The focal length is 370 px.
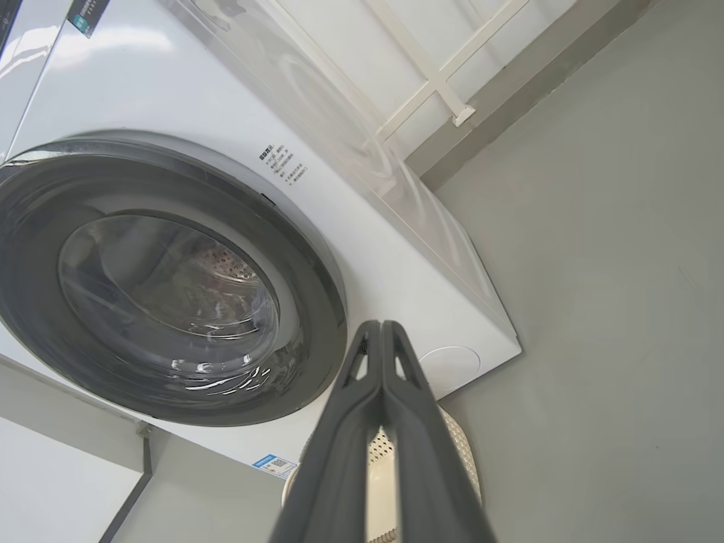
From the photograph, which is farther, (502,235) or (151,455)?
(151,455)

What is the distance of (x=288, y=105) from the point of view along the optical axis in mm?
405

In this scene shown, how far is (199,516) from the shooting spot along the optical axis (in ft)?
3.367

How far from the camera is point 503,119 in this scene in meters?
1.046

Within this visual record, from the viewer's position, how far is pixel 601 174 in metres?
0.686

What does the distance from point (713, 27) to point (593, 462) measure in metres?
0.877

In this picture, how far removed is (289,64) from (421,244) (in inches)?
12.48

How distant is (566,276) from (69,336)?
0.760 m

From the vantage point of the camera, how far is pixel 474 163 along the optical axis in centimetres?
110.8

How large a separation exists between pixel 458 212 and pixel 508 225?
21.9 cm

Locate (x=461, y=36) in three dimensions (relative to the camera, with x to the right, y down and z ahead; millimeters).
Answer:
(281, -662, 1025)

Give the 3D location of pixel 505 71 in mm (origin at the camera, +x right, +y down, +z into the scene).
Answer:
(437, -608, 1104)

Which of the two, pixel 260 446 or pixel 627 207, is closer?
pixel 627 207

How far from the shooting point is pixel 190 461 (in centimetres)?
128.0

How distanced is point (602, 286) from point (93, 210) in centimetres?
67.7

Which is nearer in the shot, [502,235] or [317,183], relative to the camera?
[317,183]

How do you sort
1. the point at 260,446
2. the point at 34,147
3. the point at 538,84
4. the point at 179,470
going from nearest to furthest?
the point at 34,147 → the point at 260,446 → the point at 538,84 → the point at 179,470

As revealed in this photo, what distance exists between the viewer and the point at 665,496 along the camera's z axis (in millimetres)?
354

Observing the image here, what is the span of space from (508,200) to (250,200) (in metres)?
0.673

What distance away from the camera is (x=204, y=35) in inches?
13.51

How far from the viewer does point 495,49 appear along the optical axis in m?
1.072

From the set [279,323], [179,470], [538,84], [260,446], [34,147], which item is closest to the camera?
[34,147]

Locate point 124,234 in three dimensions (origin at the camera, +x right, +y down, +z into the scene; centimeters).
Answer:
(-28.3, -4.4, 44.4)
